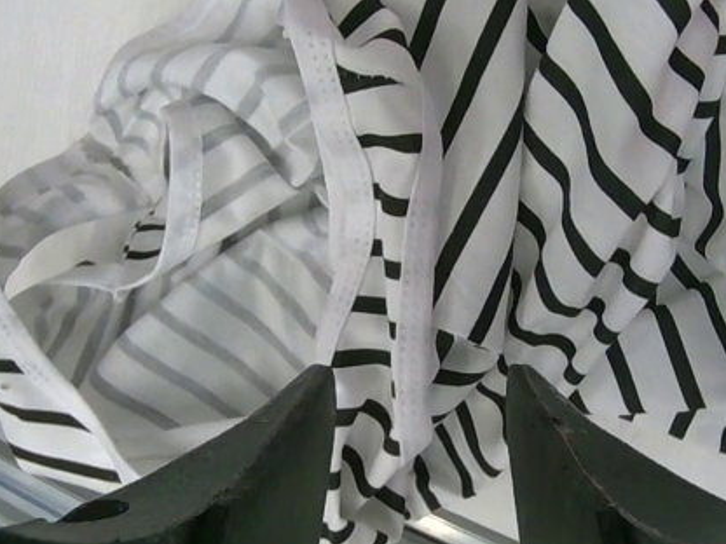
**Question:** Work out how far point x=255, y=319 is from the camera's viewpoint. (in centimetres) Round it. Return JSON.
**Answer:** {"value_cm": 29}

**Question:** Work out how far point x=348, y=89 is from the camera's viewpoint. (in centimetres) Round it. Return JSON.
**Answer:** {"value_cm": 18}

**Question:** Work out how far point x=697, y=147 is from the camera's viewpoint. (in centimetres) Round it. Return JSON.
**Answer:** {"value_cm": 20}

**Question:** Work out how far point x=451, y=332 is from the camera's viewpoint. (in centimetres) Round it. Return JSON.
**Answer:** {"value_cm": 20}

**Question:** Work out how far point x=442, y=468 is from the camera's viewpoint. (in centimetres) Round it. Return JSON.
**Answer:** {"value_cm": 25}

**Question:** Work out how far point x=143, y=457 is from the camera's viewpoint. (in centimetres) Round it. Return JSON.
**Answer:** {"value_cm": 26}

